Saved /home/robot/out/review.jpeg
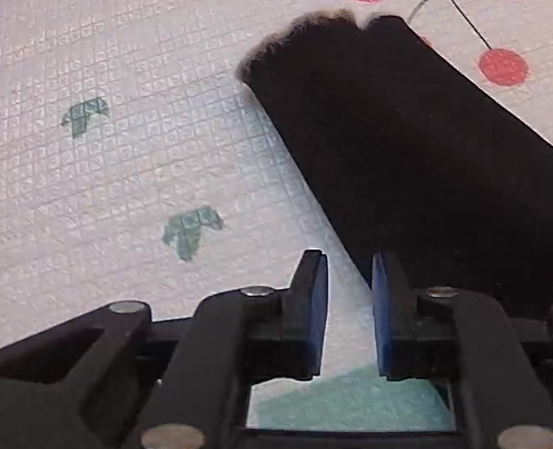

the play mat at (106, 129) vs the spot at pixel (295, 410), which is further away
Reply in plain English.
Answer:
The play mat at (106, 129), by depth.
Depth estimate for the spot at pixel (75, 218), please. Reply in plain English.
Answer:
Maybe 25.7cm.
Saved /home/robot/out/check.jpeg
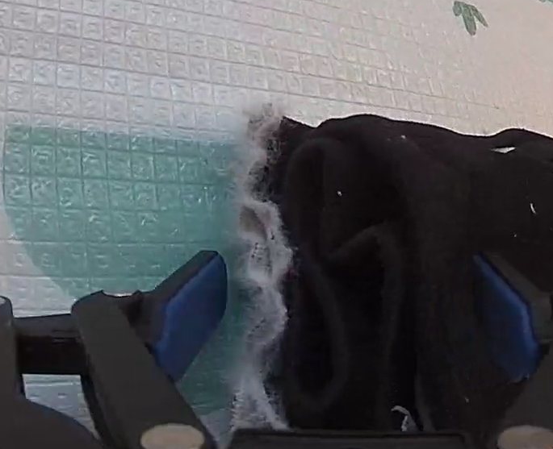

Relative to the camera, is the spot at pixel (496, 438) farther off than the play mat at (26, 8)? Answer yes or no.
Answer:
no
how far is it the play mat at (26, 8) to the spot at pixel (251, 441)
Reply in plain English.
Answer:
approx 15.1cm
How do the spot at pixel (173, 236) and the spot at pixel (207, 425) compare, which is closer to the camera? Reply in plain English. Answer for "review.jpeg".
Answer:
The spot at pixel (207, 425) is nearer the lens.
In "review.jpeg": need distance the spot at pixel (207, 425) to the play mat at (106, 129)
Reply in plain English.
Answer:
approx 23.4cm
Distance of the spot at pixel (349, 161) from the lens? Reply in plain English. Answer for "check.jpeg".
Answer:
Approximately 15.3cm.
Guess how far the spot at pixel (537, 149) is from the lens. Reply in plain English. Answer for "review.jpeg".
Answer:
Somewhere near 23.0cm.
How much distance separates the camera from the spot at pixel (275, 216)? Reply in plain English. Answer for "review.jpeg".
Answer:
About 24.2cm from the camera.
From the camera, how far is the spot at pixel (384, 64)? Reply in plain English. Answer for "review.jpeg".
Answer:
Its depth is about 26.1cm.
